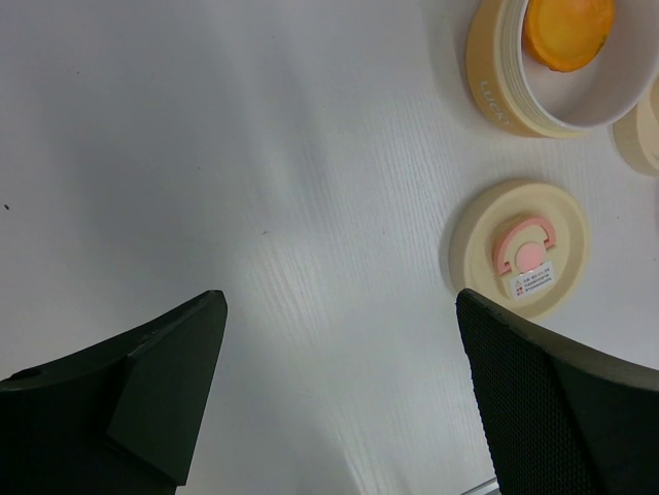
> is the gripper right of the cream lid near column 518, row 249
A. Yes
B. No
B
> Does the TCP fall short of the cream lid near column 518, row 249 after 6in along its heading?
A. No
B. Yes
A
